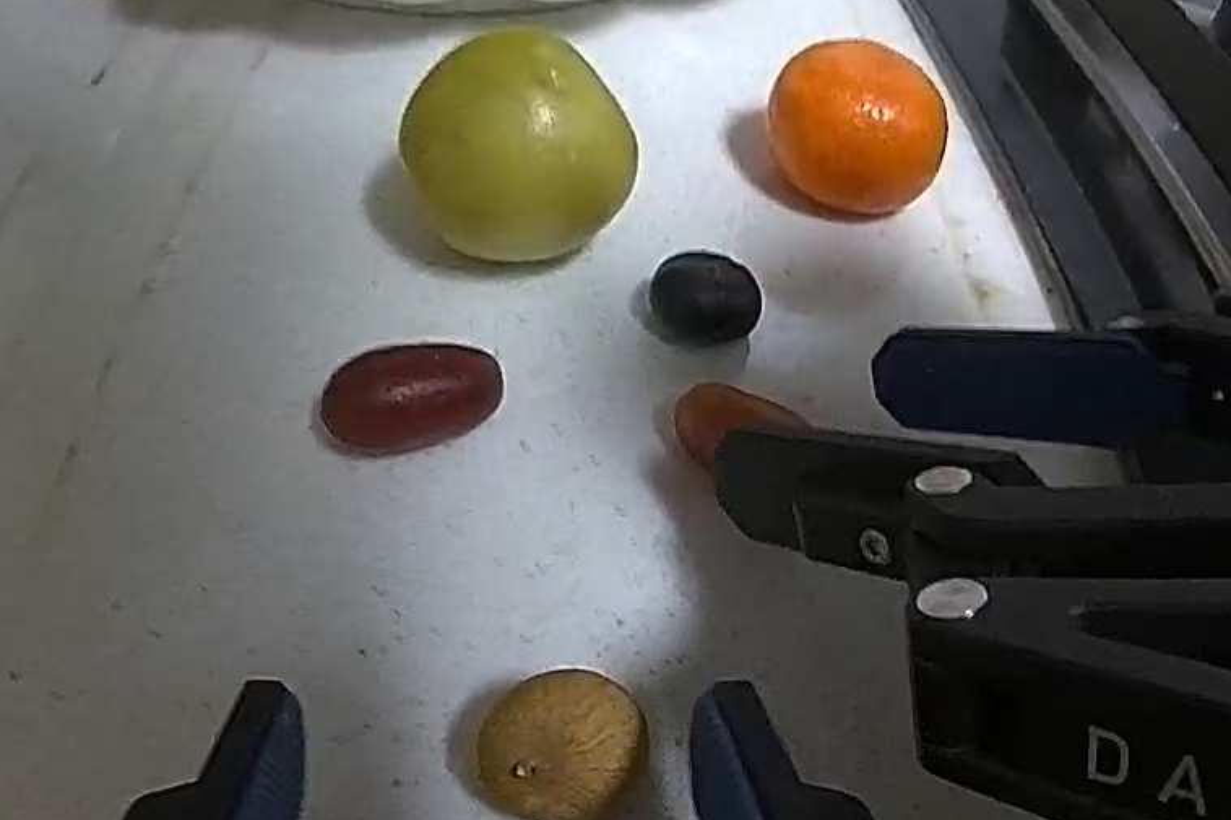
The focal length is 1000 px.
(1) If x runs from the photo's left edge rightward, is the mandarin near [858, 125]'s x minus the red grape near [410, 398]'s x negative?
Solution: no
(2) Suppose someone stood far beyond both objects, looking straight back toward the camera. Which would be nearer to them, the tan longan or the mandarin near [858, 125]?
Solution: the mandarin
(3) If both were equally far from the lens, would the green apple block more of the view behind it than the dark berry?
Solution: yes
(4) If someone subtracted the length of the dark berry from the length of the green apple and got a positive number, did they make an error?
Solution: no
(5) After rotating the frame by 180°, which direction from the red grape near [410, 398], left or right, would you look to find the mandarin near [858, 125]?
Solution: left
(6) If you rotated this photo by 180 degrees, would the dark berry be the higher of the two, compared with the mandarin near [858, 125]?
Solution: yes
